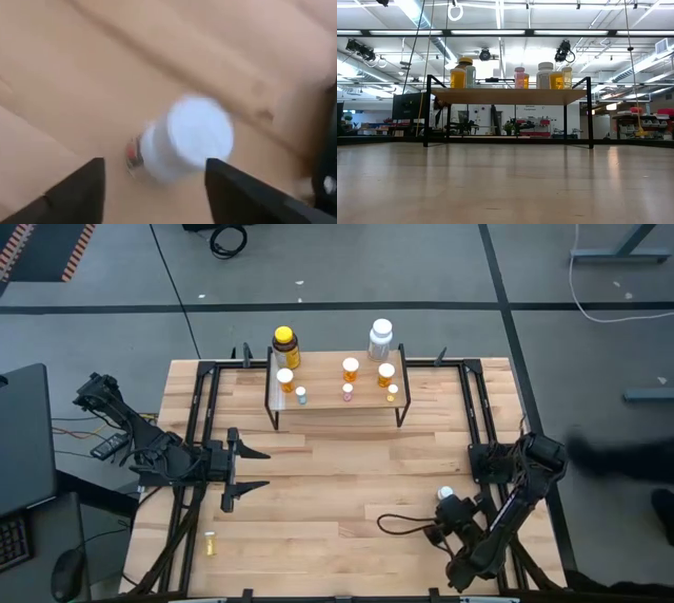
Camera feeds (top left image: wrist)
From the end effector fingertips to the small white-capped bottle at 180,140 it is 0.8 in.
